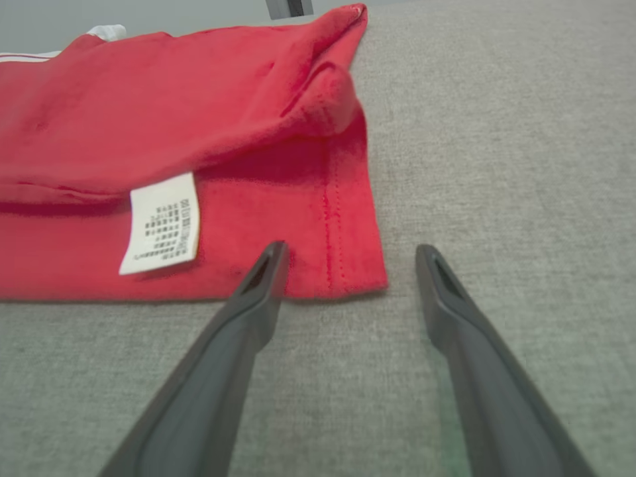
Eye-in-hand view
Could you estimate how far pixel x=236, y=352 is from the camera (centimeters)?
7.3 cm
How much distance separates the camera from pixel x=474, y=359 (centimeters)?
6.4 cm
How far from pixel x=629, y=201 is pixel x=468, y=383 (centimeters)?
10.1 cm
What's the distance to pixel x=629, y=201 from the camera position (centimeters)?
10.4 cm
Is the distance from the camera to pixel x=57, y=357 smaller than the distance from the camera to pixel x=241, y=331? Yes or no?
no
Can you tell how far pixel x=468, y=383 is from the camera (centimeters)?
6.2 cm
Q: distance between pixel x=236, y=352 and pixel x=57, y=357 (centimeters)?
7.7 cm
